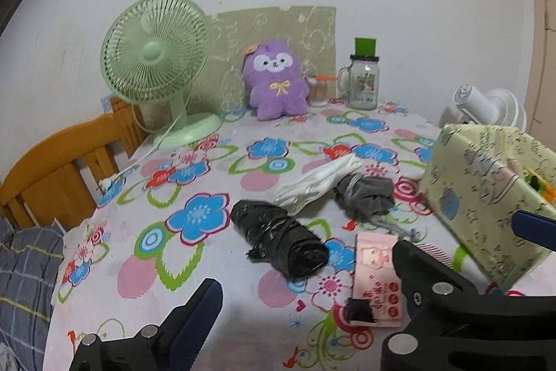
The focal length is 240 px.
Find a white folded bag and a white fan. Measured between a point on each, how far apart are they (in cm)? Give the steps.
White folded bag: pixel (318, 182), depth ≈ 21.4 cm
White fan: pixel (487, 108), depth ≈ 58.6 cm
Gap across the image ≈ 65.2 cm
Depth gap = 58.6 - 21.4 = 37.2 cm
Distance = sqrt(gap across the image^2 + depth gap^2) = sqrt(65.2^2 + 37.2^2) = 75.1 cm
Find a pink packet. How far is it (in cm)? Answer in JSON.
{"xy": [377, 279], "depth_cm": 18.5}
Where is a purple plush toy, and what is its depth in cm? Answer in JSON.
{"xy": [275, 78], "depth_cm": 46.6}
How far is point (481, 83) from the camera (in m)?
0.72
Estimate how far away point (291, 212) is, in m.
0.24
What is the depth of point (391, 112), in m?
0.54
